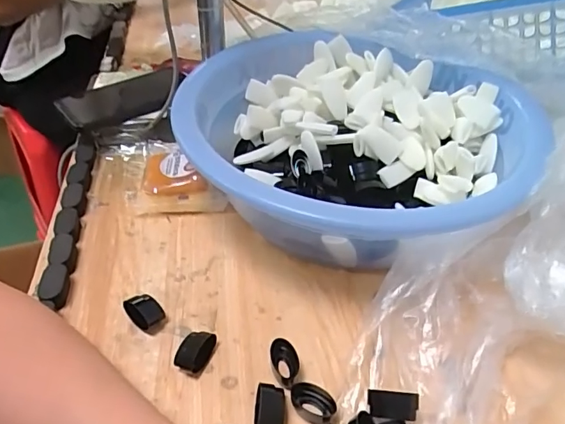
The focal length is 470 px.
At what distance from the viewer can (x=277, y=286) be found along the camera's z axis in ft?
1.356

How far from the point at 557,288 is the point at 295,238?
0.663 ft

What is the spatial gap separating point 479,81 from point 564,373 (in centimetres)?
31.5

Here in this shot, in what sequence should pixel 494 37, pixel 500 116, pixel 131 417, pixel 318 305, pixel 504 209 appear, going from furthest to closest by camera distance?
pixel 494 37, pixel 500 116, pixel 318 305, pixel 504 209, pixel 131 417

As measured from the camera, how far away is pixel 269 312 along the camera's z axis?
1.304 feet

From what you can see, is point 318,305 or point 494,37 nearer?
point 318,305

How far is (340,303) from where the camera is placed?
40.7cm

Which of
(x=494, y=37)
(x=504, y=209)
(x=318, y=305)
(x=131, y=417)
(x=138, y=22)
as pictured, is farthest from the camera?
(x=138, y=22)

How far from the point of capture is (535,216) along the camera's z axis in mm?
354

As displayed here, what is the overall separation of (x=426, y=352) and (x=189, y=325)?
0.189 meters

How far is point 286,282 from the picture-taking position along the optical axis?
1.381ft

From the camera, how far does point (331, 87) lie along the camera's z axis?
0.531m

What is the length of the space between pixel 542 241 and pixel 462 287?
0.069m

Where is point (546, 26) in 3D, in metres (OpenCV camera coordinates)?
(0.283, -0.199, 0.497)

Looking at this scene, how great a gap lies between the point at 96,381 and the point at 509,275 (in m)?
0.286

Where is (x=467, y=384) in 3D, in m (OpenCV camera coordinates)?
(0.129, 0.120, 0.324)

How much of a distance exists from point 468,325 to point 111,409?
9.98 inches

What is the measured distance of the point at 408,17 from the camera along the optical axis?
0.543 m

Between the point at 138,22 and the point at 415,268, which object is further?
the point at 138,22

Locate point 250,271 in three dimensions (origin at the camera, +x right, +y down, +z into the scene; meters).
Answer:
(-0.029, 0.055, 0.432)

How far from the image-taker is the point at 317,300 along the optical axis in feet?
1.340

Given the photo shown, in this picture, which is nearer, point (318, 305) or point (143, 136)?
point (318, 305)

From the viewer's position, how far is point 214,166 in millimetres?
361
